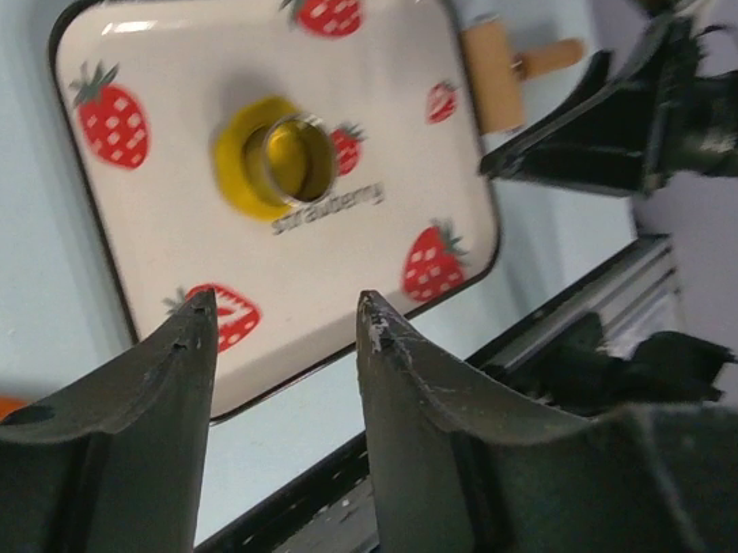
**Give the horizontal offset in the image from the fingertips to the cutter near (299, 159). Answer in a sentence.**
Compared with the fingertips, the cutter near (299, 159) sits off to the side by 0.3 inches to the right.

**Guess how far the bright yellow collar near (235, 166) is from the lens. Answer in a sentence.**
The depth of the bright yellow collar near (235, 166) is 15.3 inches.

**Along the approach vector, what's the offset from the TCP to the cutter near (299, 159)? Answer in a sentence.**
Looking down the gripper's axis, the fingertips are behind the cutter near (299, 159) by 8.9 inches.

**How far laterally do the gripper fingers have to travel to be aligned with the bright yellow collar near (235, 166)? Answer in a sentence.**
Relative to the jaws, the side-to-side position of the bright yellow collar near (235, 166) is 1.4 inches to the left.

